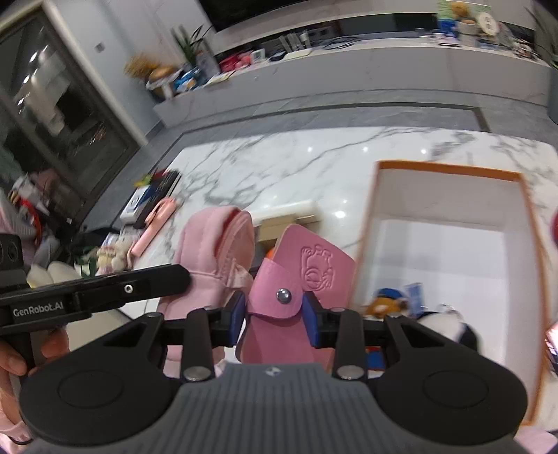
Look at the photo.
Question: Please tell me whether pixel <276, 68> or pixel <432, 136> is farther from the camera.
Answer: pixel <276, 68>

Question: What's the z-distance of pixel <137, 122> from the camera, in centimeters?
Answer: 238.1 centimeters

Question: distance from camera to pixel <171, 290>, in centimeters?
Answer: 15.7 centimeters

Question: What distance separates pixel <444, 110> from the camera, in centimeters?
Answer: 112.0 centimeters

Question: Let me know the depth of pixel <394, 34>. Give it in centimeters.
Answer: 124.5 centimeters

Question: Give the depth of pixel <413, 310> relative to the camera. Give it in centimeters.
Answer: 24.9 centimeters

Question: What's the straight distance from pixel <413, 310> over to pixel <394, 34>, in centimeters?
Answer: 187.3 centimeters

